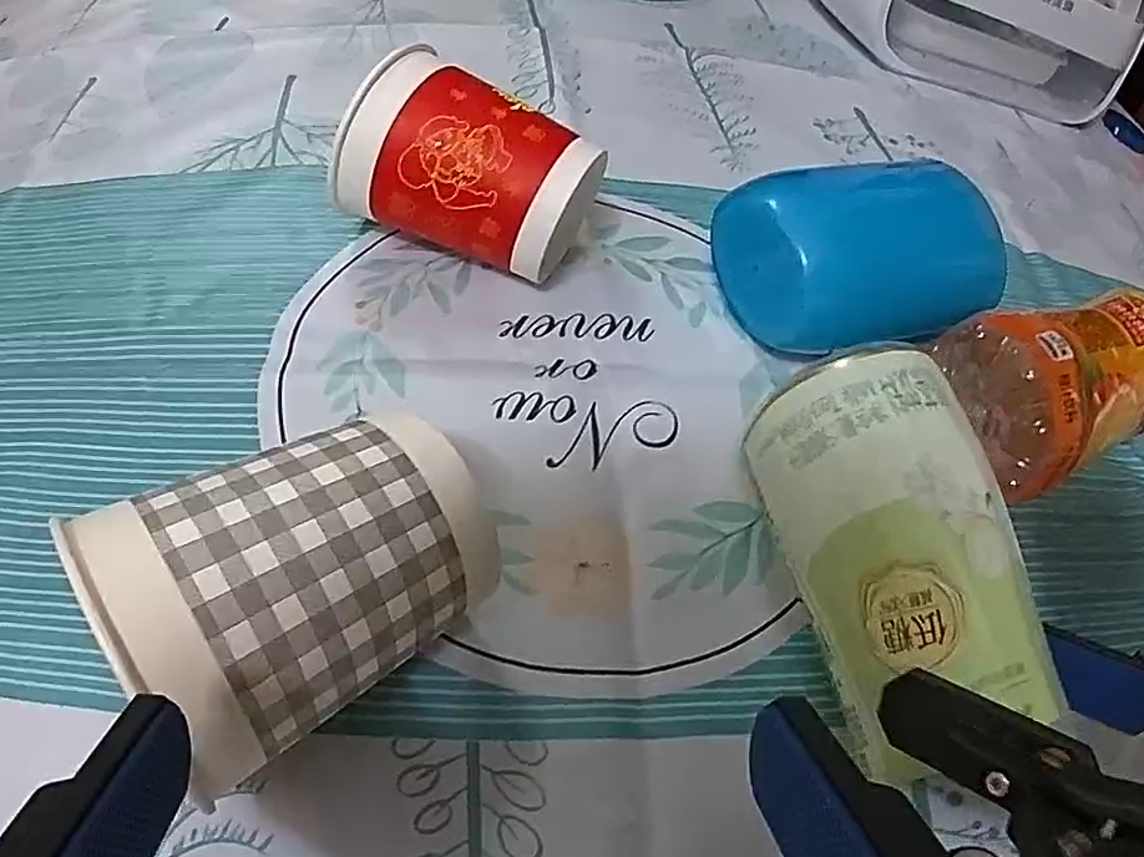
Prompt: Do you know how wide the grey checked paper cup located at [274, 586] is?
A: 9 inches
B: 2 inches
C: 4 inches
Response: B

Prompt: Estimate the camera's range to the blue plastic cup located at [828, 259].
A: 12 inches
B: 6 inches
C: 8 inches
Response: C

